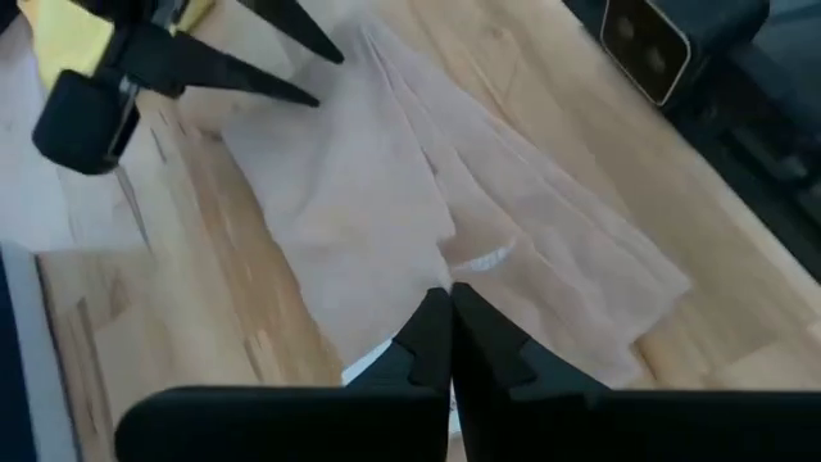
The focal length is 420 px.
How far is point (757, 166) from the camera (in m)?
0.163
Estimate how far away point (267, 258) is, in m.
0.245
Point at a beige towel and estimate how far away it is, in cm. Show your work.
Pixel: (414, 199)
Edges: (341, 357), (524, 140)
Size in the image = √((524 - 341)² + (357 - 140)²) = 284 px
Real size ≈ 14.3 cm
Distance from the camera = focal length · real size / size in the image = 420 · 14.3 / 284 = 21.1 cm
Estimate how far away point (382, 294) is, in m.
0.212
